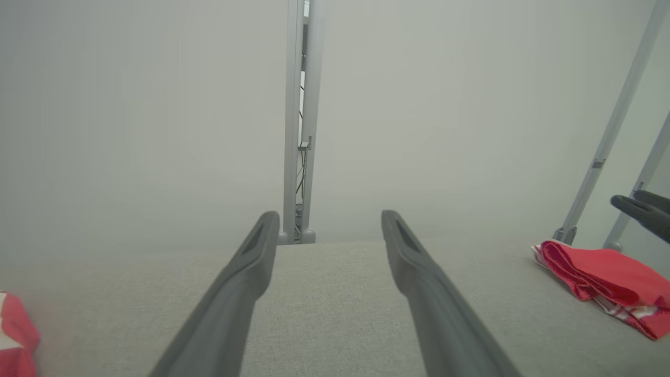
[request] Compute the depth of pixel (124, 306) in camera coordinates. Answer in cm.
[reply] Close to 26.6 centimeters.
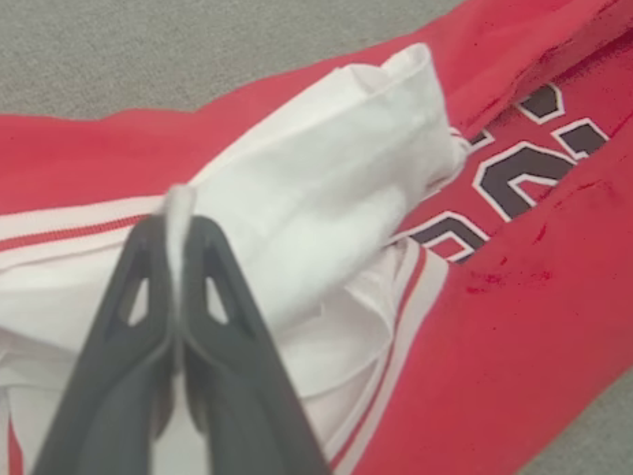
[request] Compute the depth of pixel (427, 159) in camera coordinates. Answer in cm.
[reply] Close to 17.6 centimeters.
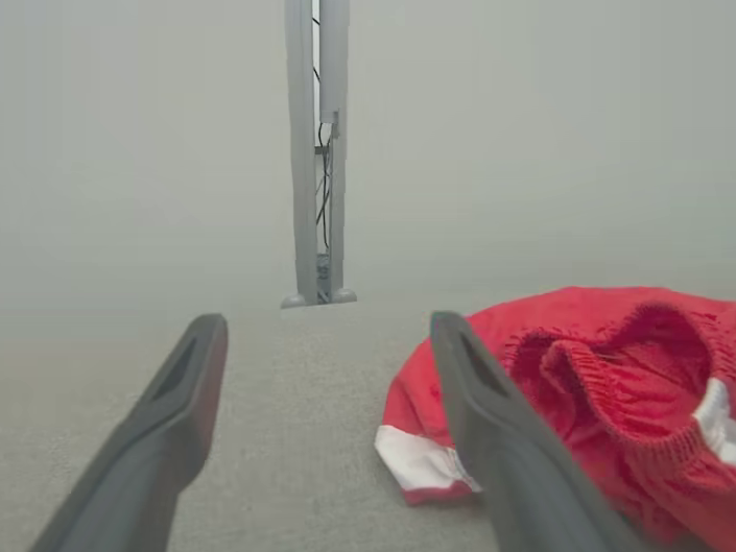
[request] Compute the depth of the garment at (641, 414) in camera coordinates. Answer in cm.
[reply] Close to 21.5 centimeters.
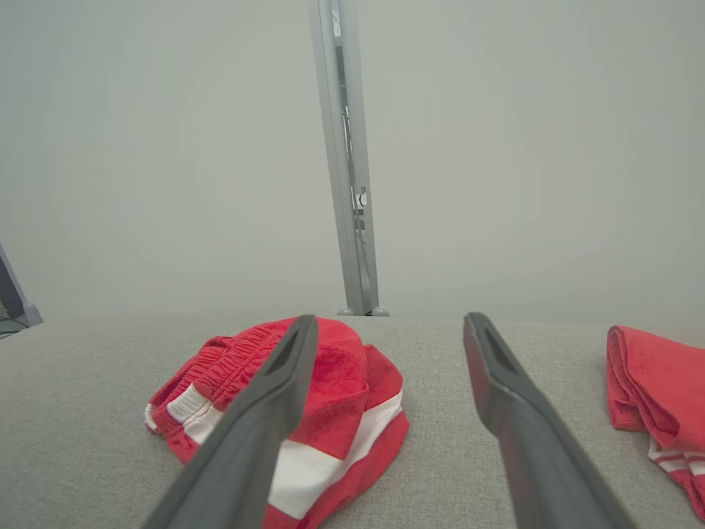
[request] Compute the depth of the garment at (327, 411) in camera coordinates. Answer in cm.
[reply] Close to 20.2 centimeters.
